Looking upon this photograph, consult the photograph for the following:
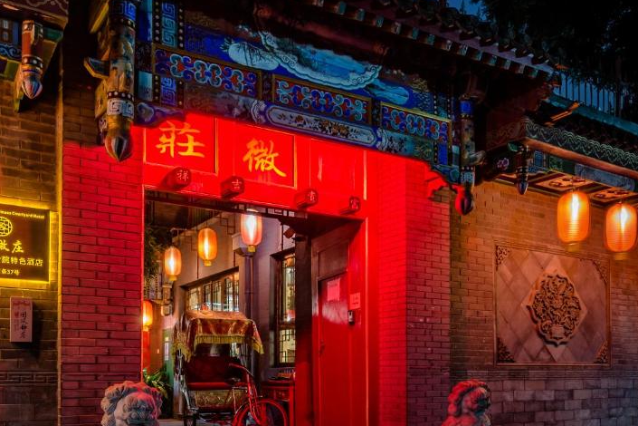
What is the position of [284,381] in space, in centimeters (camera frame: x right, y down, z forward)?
(-49, 241, 985)

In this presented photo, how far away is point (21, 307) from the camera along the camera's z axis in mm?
5712

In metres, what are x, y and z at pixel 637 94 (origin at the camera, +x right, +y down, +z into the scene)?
(6.64, -2.46, 14.37)

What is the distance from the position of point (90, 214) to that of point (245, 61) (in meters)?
2.02

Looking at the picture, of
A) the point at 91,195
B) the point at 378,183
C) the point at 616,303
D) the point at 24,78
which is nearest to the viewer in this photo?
the point at 24,78

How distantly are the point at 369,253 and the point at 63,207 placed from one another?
3.86 m

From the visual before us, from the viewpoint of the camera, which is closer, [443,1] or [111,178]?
[111,178]

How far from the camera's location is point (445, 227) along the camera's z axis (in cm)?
843

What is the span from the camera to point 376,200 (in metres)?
8.61

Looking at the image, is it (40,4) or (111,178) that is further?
(111,178)

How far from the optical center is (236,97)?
6431mm

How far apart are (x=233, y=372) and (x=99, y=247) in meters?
6.07

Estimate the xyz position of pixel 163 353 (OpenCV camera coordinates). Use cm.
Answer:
(-415, 373, 1836)

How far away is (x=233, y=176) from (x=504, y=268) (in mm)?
3991

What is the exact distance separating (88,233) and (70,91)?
4.11 feet

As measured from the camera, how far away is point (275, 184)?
26.2 ft

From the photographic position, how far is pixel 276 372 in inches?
486

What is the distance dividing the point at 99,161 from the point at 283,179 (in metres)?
2.47

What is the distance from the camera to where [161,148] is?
7.18m

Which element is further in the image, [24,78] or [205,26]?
[205,26]

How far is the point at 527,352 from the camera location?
929 centimetres

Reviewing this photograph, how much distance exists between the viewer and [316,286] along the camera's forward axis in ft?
31.3

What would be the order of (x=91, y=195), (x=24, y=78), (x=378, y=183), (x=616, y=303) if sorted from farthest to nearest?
(x=616, y=303)
(x=378, y=183)
(x=91, y=195)
(x=24, y=78)
